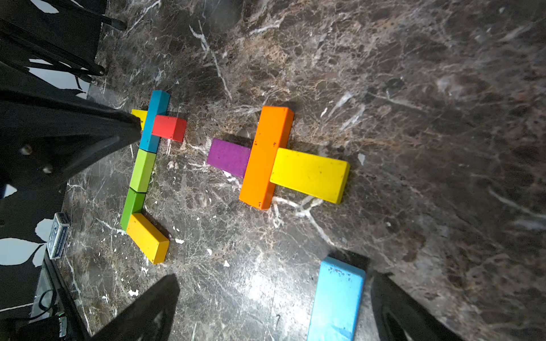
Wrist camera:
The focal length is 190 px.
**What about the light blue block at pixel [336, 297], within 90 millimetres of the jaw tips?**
Yes

